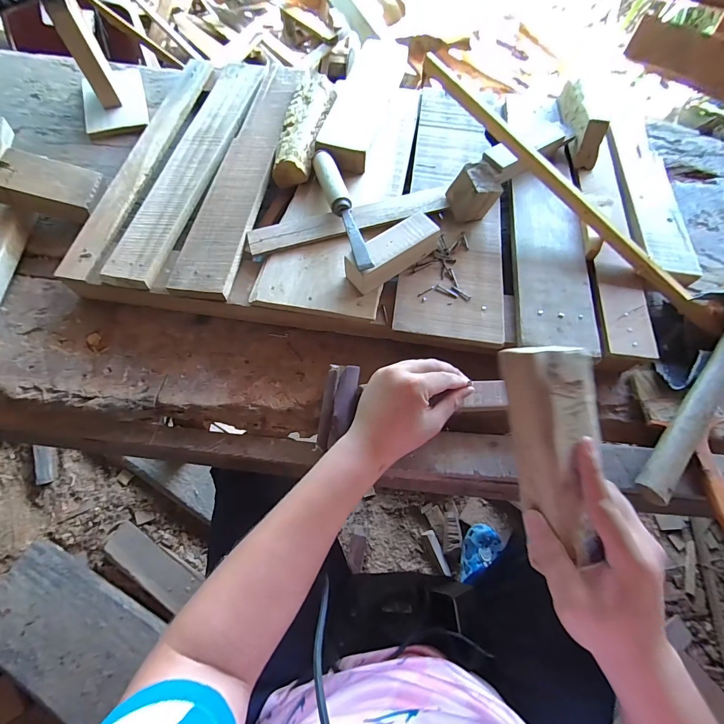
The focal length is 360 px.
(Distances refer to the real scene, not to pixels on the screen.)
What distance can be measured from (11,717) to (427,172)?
1461mm

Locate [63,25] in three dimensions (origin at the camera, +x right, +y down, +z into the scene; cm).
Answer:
(-41.6, -47.0, 50.9)

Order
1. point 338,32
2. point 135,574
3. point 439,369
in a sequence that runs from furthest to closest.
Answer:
point 338,32 → point 135,574 → point 439,369

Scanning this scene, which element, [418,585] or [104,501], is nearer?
[418,585]

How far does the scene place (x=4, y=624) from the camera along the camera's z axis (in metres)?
0.848

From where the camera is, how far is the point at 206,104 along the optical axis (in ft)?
1.919

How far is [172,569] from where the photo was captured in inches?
38.15

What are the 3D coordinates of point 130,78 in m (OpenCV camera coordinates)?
(-0.414, -0.506, 0.651)

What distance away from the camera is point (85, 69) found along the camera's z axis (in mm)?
558

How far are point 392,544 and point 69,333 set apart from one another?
90.9 cm

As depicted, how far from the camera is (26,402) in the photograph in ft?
1.425

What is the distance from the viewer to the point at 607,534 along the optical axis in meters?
0.264

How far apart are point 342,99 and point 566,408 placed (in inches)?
21.86

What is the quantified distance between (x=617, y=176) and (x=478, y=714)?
0.689 meters

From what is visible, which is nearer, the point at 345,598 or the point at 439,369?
the point at 439,369

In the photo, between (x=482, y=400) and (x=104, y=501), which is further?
(x=104, y=501)

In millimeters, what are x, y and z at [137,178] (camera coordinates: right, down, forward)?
(-317, -260, 516)

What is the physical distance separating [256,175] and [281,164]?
40 mm

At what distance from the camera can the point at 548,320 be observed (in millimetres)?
430

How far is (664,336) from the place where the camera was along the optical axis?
0.481m

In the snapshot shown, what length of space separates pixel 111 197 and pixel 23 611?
997 millimetres

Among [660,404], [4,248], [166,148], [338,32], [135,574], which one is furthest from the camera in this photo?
[338,32]

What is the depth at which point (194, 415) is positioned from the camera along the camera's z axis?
0.439 metres
